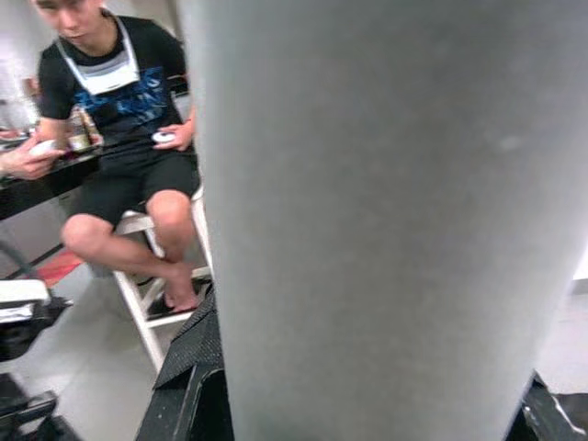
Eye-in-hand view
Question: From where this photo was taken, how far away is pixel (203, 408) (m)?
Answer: Approximately 0.061 metres

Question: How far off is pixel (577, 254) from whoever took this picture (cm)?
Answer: Approximately 4.7 centimetres

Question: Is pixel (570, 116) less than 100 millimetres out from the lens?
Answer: Yes

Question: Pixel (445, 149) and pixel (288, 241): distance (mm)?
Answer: Approximately 22 millimetres

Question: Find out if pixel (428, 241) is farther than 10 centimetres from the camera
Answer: No

